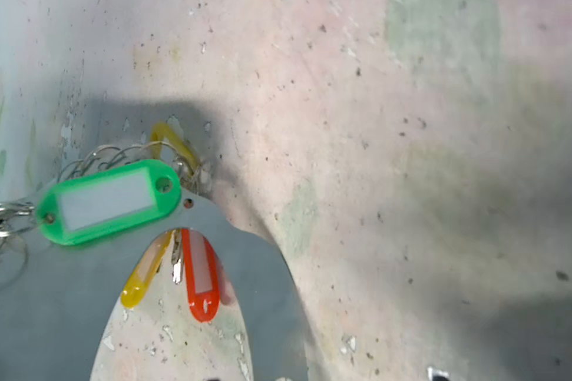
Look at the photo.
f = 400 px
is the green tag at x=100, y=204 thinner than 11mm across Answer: no
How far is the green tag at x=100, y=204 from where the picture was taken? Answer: 14.3cm
